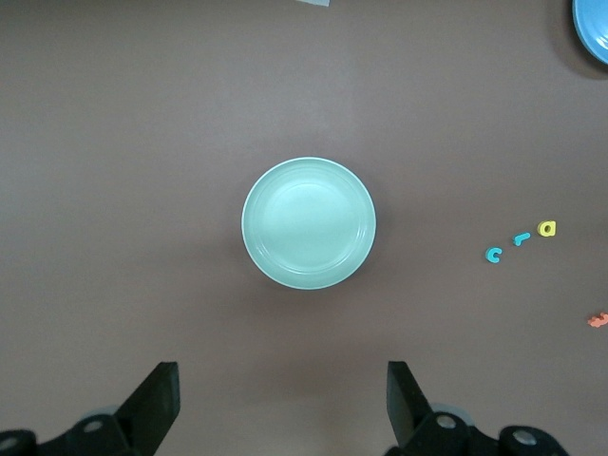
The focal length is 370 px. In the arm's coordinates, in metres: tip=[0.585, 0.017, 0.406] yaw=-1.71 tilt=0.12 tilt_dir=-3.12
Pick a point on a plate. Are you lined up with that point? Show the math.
Plate: at (309, 214)
Spot straight below the gripper: (294, 218)
Gap right in the picture ≈ 0.023 m
Gap up in the picture ≈ 0.005 m
Picture right, in the arm's axes = (cos(yaw), sin(yaw)) = (cos(-1.71), sin(-1.71)) = (-0.139, -0.990)
Picture up, in the arm's axes = (-sin(yaw), cos(yaw)) = (0.990, -0.139)
Move = gap right * picture right + gap up * picture up = 0.023 * (-0.139, -0.990) + 0.005 * (0.990, -0.139) = (0.002, -0.023) m
Target = tip + move = (0.585, 0.017) + (0.002, -0.023) = (0.587, -0.006) m
Distance to move = sqrt(0.002^2 + (-0.023)^2) = 0.023 m
Lined up (within 0.02 m)? 0.023 >= 0.02, so no
